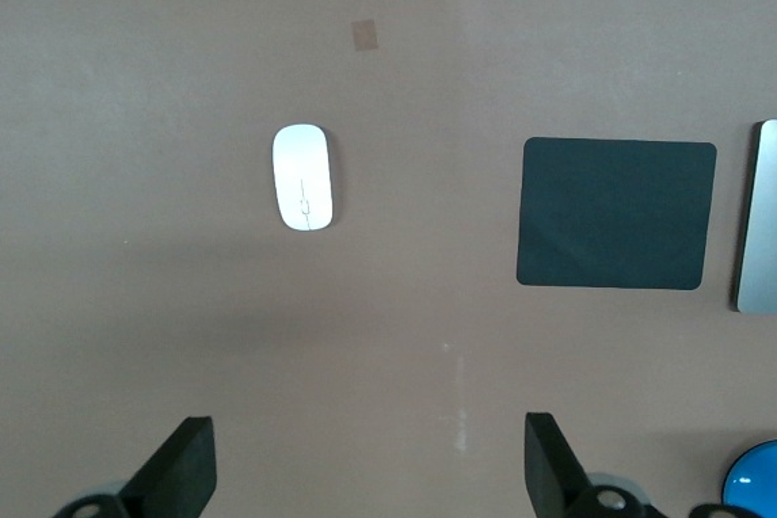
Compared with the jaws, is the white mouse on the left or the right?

Left, I think.

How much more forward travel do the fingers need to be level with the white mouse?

About 40.3cm along the axis.

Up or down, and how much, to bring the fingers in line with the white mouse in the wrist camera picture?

Nudge it 10.5cm up.

